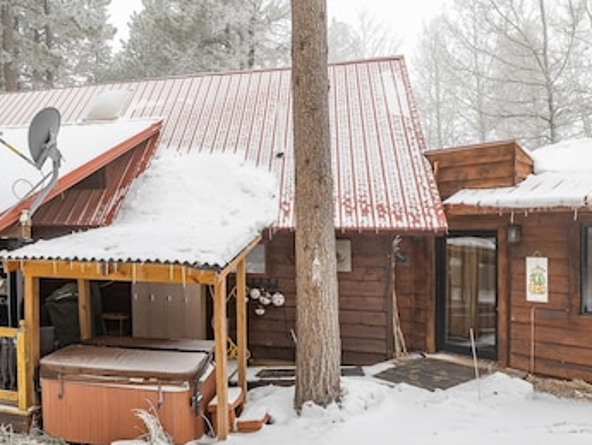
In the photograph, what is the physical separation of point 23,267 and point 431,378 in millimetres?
5838

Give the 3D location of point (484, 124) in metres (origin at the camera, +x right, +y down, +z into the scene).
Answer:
(7.25, -3.83, 23.44)

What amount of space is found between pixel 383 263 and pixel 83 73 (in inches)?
630

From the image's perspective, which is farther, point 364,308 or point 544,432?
point 364,308

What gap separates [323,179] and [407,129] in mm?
4501

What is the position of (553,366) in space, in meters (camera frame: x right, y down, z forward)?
(3.67, 2.13, 8.61)

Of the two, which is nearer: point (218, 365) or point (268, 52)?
point (218, 365)

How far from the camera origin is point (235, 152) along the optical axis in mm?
9781

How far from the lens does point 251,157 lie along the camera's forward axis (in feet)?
31.7

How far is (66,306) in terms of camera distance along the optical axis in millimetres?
7775

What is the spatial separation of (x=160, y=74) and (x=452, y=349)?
13931mm

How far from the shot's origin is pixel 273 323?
9.03 m

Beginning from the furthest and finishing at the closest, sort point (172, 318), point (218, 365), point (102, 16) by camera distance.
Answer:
point (102, 16) > point (172, 318) > point (218, 365)

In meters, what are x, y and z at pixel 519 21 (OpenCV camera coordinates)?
(6.53, -6.03, 18.23)

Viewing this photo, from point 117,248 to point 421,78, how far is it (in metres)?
25.5

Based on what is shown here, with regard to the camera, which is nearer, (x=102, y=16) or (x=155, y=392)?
(x=155, y=392)

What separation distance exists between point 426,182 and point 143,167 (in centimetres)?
464

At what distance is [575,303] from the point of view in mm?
8470

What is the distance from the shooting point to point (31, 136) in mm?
6517

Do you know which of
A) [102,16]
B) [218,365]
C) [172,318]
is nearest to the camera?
[218,365]

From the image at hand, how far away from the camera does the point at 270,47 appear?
20.0 metres

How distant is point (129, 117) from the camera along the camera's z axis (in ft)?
35.8

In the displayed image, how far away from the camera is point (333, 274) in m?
6.46
